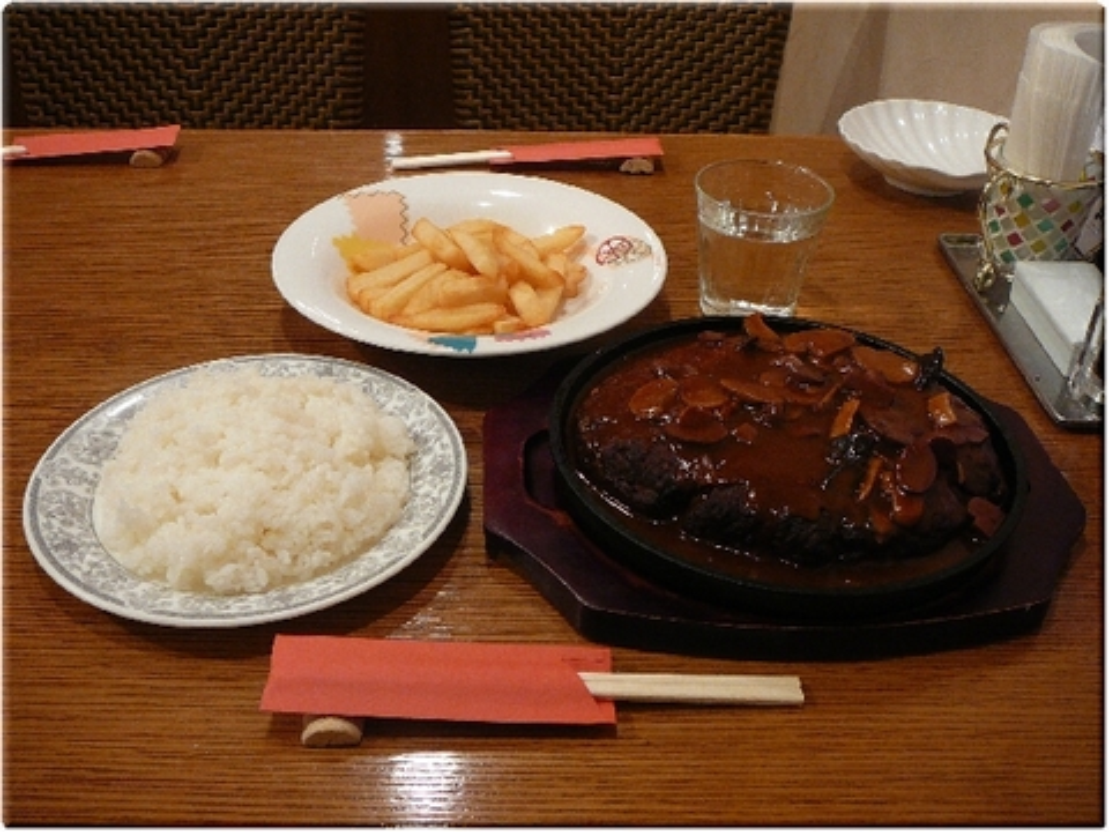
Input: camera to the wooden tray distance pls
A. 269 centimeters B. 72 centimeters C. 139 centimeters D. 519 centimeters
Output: B.
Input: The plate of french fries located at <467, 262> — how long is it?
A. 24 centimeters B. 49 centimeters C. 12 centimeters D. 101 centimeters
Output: A.
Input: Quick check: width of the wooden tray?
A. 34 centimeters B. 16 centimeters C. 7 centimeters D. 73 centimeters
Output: B.
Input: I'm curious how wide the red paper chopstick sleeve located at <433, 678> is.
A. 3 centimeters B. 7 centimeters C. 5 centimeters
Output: A.
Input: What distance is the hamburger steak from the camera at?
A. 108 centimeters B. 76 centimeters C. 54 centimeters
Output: B.
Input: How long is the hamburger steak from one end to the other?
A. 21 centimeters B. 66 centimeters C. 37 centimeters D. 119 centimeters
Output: A.
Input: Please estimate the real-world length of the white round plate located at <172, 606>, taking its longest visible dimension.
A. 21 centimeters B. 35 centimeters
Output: A.
